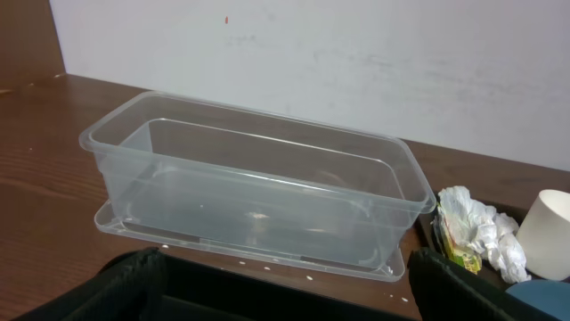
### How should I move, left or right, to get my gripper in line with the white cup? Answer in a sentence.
Compared with the jaws, the white cup is off to the right.

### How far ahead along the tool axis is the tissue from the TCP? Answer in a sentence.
In the gripper's forward direction, the gap from the tips to the tissue measures 201 millimeters.

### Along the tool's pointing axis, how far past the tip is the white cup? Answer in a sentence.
Along where the gripper points, the separation between its tips and the white cup is 174 millimeters.

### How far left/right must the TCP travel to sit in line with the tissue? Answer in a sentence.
To line the gripper up with the tissue, it needs to move 233 millimeters to the right.

